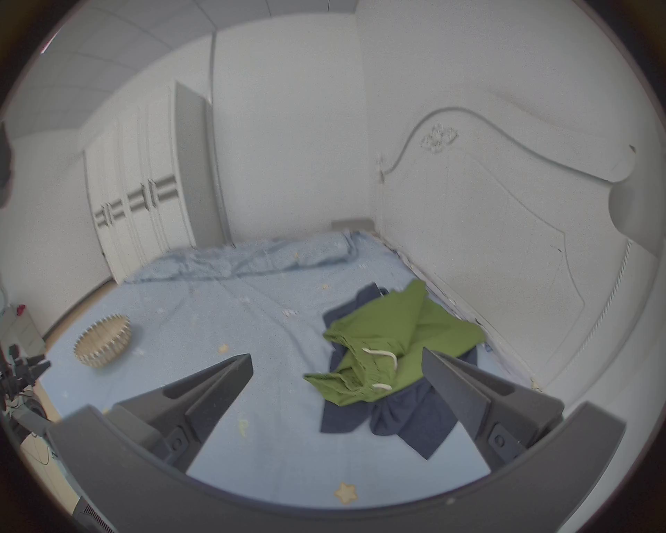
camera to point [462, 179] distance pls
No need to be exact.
43 cm
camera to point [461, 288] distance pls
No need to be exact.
50 cm
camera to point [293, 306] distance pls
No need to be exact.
60 cm
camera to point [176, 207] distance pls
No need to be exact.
116 cm
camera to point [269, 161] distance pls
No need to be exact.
154 cm
